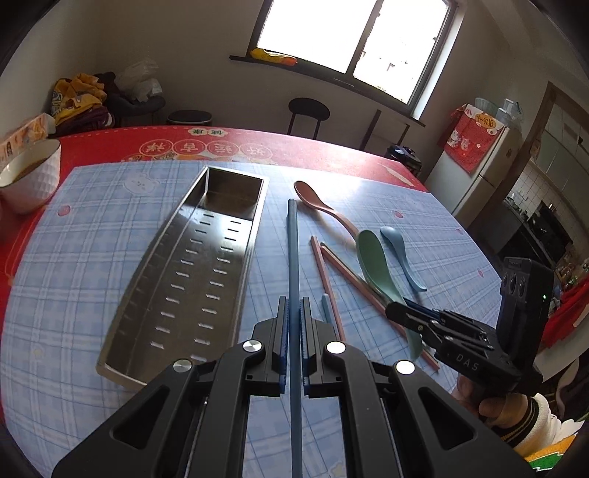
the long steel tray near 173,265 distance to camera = 21 centimeters
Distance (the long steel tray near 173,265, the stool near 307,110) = 123 centimeters
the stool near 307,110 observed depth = 114 centimeters
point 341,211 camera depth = 38 centimeters
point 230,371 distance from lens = 7 centimeters
